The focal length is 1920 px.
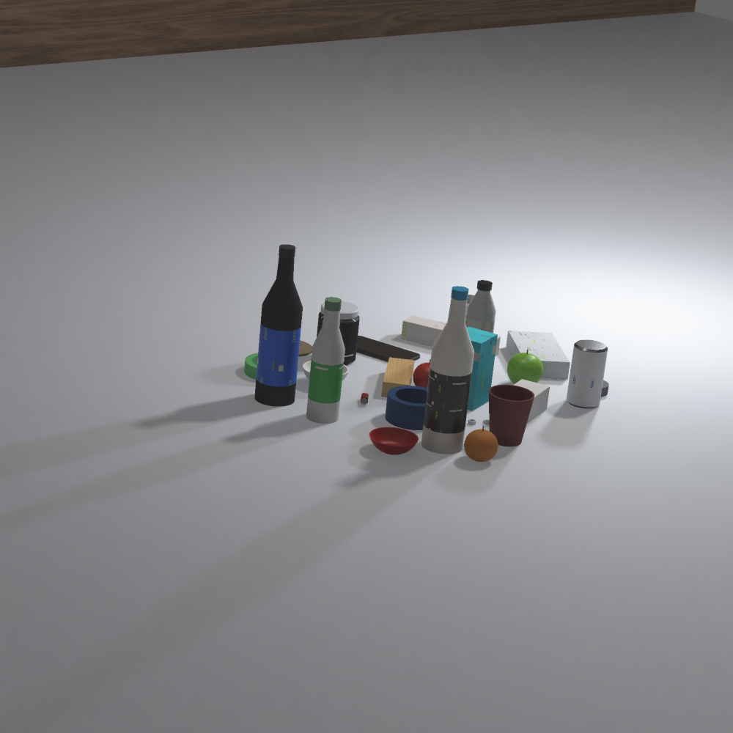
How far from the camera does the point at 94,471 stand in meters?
3.232

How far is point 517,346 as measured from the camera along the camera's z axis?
3932 millimetres

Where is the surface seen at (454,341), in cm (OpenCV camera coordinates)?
(15.5, -4.3, 338.8)

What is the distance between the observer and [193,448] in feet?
11.034

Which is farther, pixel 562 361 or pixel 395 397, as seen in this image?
pixel 562 361

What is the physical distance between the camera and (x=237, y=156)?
17.501 feet

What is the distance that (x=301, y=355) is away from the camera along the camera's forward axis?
3860mm

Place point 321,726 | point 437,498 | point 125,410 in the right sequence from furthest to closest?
point 125,410
point 437,498
point 321,726

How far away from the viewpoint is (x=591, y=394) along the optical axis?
146.60 inches

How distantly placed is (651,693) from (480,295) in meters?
1.288

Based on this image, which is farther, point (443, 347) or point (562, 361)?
point (562, 361)

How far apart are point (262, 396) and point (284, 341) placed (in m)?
0.119

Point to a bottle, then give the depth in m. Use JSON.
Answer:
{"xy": [279, 336], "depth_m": 3.542}

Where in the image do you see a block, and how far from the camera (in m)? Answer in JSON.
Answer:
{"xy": [397, 374], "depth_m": 3.728}

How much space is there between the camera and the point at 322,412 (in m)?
3.525

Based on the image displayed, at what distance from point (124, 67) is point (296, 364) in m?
2.962

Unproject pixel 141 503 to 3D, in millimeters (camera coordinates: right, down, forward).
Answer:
(-368, 223, 3131)

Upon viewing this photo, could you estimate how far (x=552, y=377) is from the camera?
3.879 meters

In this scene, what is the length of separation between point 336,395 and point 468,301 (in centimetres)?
65.6
